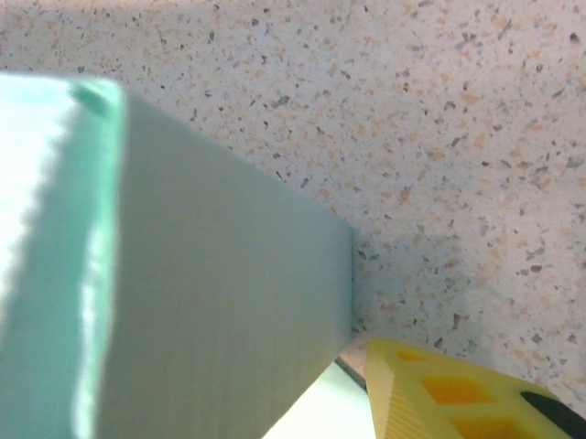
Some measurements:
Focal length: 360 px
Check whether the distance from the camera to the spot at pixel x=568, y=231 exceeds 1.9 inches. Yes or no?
yes
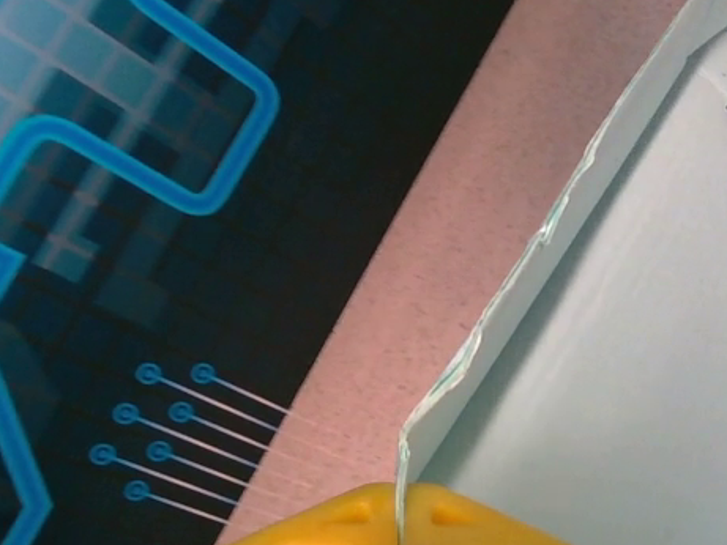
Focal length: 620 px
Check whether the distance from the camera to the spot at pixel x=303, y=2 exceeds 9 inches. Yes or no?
yes
